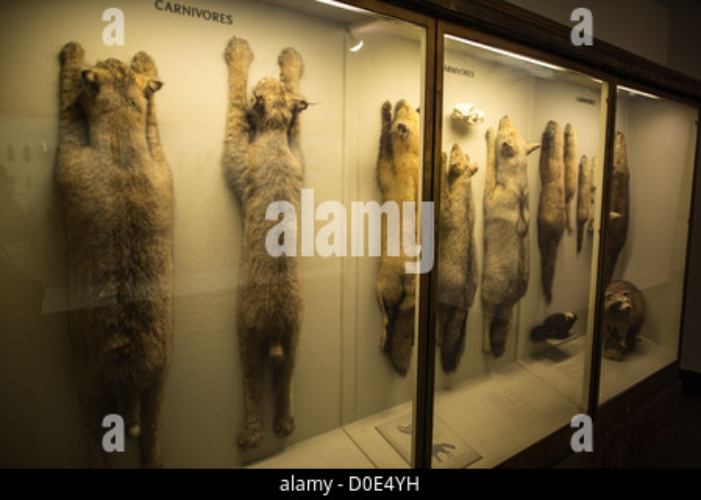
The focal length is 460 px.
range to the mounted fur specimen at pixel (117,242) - 1.27 metres
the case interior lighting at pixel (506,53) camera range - 1.75 metres
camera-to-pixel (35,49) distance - 1.18 metres
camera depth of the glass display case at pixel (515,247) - 2.12 metres
